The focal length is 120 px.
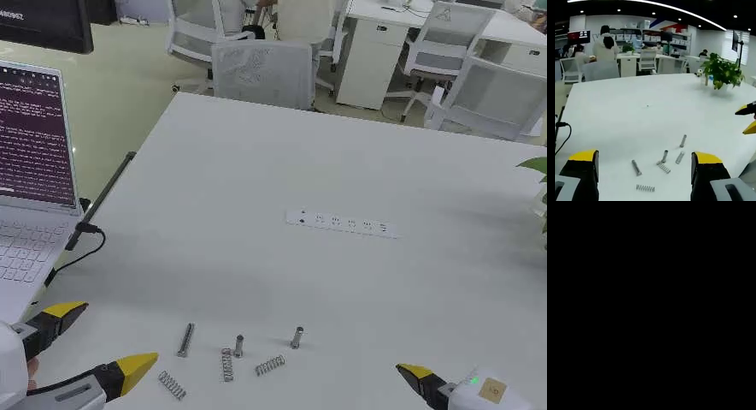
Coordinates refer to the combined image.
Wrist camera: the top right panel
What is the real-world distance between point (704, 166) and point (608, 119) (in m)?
0.54

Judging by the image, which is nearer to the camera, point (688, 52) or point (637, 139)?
point (637, 139)

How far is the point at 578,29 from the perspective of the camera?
13.385ft

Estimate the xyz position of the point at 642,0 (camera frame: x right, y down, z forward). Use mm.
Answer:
(-393, -3426, 3066)

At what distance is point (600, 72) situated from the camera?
3.930 ft

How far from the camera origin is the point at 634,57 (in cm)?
291.7

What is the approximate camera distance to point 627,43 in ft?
16.29

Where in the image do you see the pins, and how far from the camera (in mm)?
[664,156], 350 mm

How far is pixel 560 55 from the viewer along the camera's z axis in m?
3.75

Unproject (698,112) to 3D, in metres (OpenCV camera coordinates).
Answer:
(0.259, 0.070, 0.682)

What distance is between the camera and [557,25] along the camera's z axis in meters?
3.49

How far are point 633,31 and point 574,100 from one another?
5.47 metres

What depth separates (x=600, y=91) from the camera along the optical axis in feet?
2.77

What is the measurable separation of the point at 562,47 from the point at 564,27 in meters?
1.14

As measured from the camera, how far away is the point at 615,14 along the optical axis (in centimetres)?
456.7

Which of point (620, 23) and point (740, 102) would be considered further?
point (620, 23)

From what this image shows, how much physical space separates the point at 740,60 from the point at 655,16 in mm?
5333

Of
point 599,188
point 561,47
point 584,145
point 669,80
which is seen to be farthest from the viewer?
point 561,47
